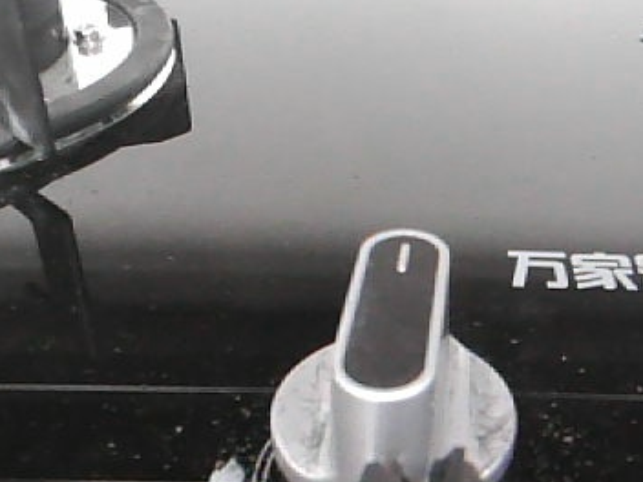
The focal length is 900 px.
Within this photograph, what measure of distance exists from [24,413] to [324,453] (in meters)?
0.074

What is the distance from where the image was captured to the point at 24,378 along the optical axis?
0.644 ft

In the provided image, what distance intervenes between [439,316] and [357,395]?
2.1 centimetres

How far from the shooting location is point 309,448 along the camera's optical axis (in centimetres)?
14.5

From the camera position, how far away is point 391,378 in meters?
0.124

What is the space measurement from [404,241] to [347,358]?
0.032 metres

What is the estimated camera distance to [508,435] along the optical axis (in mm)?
145

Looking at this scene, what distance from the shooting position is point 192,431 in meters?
0.179

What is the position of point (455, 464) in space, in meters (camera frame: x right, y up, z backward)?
(0.016, -0.028, -0.109)

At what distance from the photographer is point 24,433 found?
0.182m

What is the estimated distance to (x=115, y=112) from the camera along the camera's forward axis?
29.8cm

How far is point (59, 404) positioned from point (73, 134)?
0.115 metres

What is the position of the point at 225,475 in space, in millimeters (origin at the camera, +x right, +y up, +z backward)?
(-17, -43, -168)

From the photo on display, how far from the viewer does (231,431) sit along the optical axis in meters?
0.177

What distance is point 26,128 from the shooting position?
259mm

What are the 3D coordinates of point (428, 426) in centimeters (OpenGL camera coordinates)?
(1.5, -2.6, -12.4)
